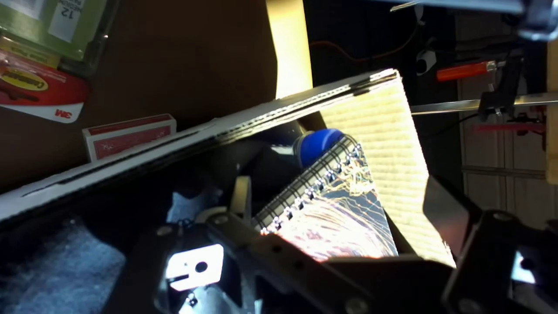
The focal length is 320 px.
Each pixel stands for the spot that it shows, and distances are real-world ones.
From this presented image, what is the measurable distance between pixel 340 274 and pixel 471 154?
3140mm

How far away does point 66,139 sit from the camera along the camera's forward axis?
32.0 cm

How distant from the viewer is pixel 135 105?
0.35 metres

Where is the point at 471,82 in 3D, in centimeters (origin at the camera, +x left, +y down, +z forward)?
(-152.8, -60.8, 257.6)

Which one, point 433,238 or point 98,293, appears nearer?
point 98,293

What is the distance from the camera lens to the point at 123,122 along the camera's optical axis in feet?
1.13

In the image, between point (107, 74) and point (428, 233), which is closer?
point (428, 233)

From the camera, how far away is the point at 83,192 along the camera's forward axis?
11.5 cm

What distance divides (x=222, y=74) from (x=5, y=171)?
0.24m

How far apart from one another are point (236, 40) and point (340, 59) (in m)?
1.29

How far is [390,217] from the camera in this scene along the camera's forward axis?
254 millimetres

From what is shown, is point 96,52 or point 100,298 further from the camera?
point 96,52

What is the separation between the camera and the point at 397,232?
252mm

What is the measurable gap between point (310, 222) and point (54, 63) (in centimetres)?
29.1

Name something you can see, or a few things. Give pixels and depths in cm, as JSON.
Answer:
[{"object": "corrugated wall", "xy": [379, 126], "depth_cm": 22.7}]

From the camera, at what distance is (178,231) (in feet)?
0.35

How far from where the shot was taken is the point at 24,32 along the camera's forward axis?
281mm

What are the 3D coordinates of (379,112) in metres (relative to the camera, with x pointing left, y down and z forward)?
(-0.068, -0.032, 0.222)
